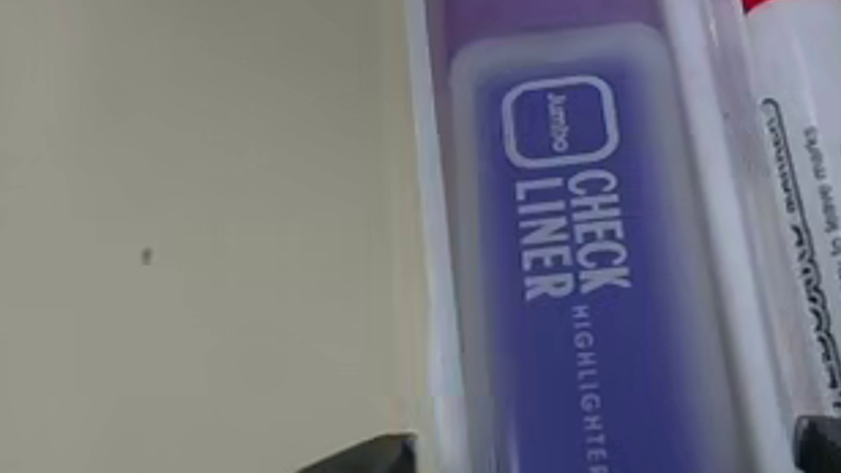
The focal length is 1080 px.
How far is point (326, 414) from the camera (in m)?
0.130
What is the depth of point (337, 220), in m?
0.139
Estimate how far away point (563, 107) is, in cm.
11.6
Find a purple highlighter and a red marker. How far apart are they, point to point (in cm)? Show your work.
Purple highlighter: pixel (577, 422), depth ≈ 10.1 cm
Red marker: pixel (836, 299), depth ≈ 11.9 cm
Difference across the image ≈ 3.2 cm
Depth difference = 11.9 - 10.1 = 1.8 cm
Total distance = √(difference across the image² + depth difference²) = √(3.2² + 1.8²) = 3.7 cm
